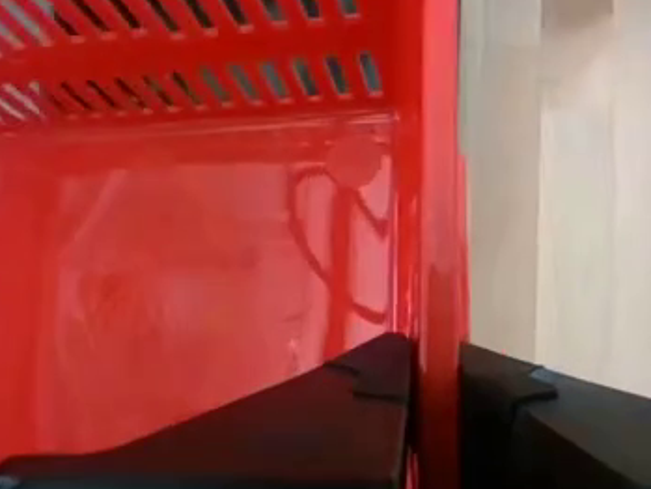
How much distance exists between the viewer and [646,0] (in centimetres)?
40.5

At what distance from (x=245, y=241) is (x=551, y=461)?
0.17 meters

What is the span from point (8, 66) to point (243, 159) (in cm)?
8.6

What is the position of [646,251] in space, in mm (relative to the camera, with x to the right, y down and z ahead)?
(203, 4, 369)

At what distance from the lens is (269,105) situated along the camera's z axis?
0.22 m

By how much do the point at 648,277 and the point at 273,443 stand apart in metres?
0.38

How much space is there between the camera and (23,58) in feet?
0.69

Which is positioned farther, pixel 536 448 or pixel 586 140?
pixel 586 140

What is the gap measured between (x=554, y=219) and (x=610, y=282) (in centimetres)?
5.3

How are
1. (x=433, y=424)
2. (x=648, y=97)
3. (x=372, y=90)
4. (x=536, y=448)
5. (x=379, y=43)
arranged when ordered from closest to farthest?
(x=536, y=448) → (x=433, y=424) → (x=379, y=43) → (x=372, y=90) → (x=648, y=97)

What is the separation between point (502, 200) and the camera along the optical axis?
39.8 centimetres

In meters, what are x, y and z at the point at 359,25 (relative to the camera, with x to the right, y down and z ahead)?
(0.010, -0.064, 0.178)

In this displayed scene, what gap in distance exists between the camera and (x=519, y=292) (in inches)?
15.05

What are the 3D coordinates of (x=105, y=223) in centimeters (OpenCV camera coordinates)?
(-8.3, -0.8, 23.4)

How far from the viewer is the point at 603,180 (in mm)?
386

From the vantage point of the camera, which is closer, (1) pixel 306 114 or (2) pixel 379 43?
(2) pixel 379 43

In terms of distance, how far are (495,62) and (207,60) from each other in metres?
0.28

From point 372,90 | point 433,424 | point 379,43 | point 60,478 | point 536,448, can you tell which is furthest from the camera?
point 372,90

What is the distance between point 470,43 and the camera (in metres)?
0.43

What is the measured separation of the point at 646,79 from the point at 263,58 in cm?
31.0

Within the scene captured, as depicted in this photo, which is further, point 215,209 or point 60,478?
point 215,209

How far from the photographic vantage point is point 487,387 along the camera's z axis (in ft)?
0.24

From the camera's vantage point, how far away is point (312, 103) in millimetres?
216
